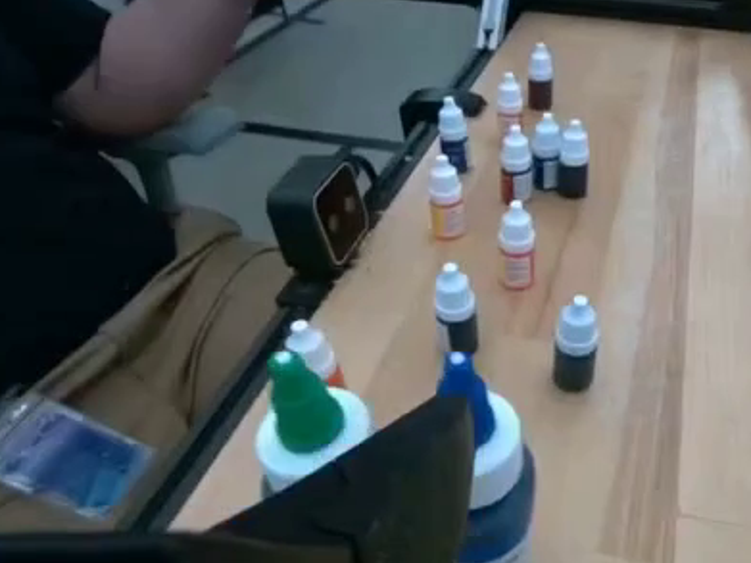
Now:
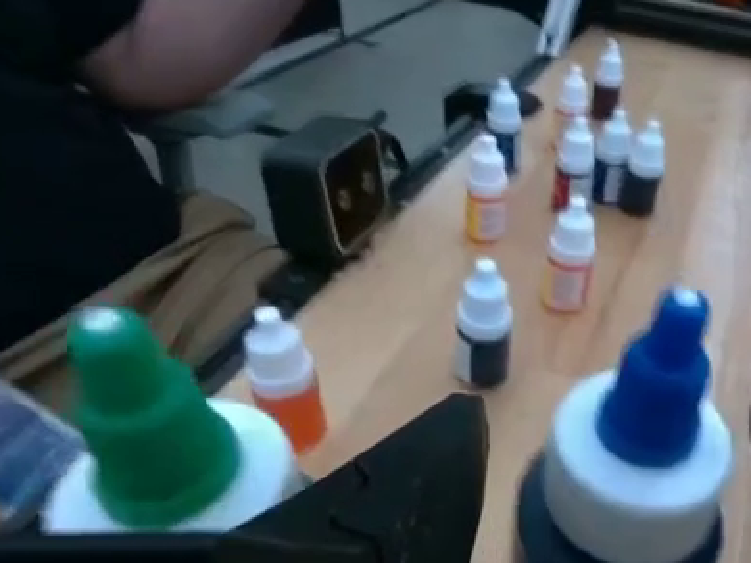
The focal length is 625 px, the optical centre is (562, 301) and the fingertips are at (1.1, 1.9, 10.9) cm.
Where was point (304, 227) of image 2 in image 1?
[306, 251]
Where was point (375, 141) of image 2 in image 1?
[350, 171]
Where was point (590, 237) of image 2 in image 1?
[530, 229]
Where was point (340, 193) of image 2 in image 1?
[330, 219]
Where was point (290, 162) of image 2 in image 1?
[288, 200]
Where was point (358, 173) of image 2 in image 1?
[341, 200]
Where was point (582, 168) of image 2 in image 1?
[522, 166]
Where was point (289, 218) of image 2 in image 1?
[293, 245]
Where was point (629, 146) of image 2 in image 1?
[558, 142]
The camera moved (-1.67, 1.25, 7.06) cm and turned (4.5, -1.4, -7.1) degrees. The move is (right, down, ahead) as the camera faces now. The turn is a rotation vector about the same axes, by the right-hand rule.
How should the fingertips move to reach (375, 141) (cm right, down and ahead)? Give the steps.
Same point in image 1: (350, 171)
Lens distortion: small
Corrected for the turn = (350, 171) rotated by (-4.5, 1.4, 7.1) degrees = (384, 199)
Parallax in y = 199 − 141 = 58 px
Pixels from centre = 199 − 301 = -102 px
Depth = (focal length × move down − pixels from centre × move ahead) / parallax = (625 × 1.25 − (-102) × 7.06) / 58 = (781.25 − (-720.12)) / 58 = 1501.37 / 58 = 25.9 cm
Right of the camera = (x − centre x) × depth / focal length = (375 − 562) × 25.9 / 625 = -7.7 cm
Down from the camera = (y − centre y) × depth / focal length = (141 − 301) × 25.9 / 625 = -6.6 cm
From the fingertips = (right, down, depth) − fingertips = (-7.7, -6.6, 25.9) − (1.1, 1.9, 10.9) = (-8.8, -8.5, 15.0) cm
If I closed now, would that point be between the fingertips? no
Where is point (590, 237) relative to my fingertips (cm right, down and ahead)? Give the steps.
Same point in image 1: (530, 229)
Lens distortion: small
Corrected for the turn = (530, 229) rotated by (-4.5, 1.4, 7.1) degrees = (551, 276)
Parallax in x = 551 − 590 = -39 px
Pixels from centre = 551 − 562 = -11 px
Depth = (focal length × move right − pixels from centre × move ahead) / parallax = (625 × (-1.67) − (-11) × 7.06) / (-39) = (-1043.75 − (-77.66)) / (-39) = -966.09 / (-39) = 24.8 cm
Right of the camera = (x − centre x) × depth / focal length = (590 − 562) × 24.8 / 625 = 1.1 cm
Down from the camera = (y − centre y) × depth / focal length = (237 − 301) × 24.8 / 625 = -2.5 cm
From the fingertips = (right, down, depth) − fingertips = (1.1, -2.5, 24.8) − (1.1, 1.9, 10.9) = (0.0, -4.4, 13.9) cm
If I closed now, would that point be between the fingertips? no
